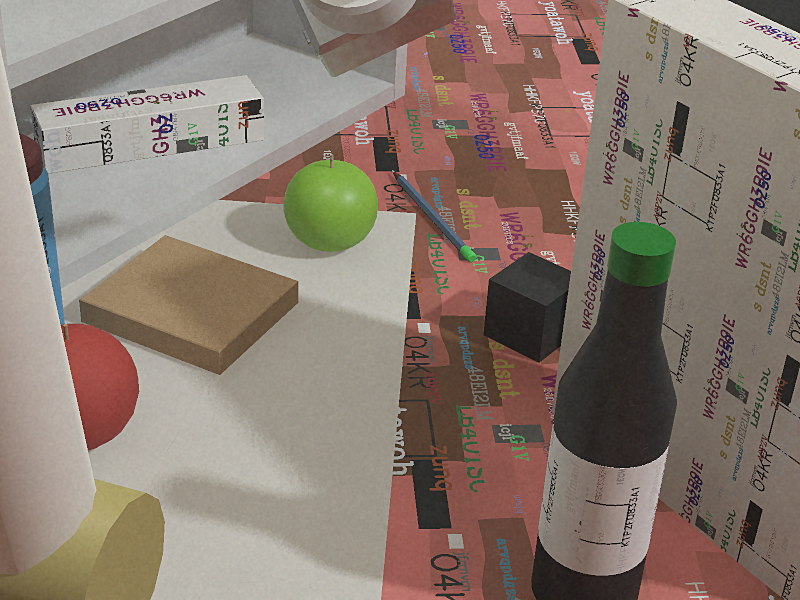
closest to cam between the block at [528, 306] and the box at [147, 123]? the block
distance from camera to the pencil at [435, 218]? approximately 1.097 m
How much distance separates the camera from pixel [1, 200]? approximately 0.422 m
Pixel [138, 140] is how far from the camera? approximately 1.121 m
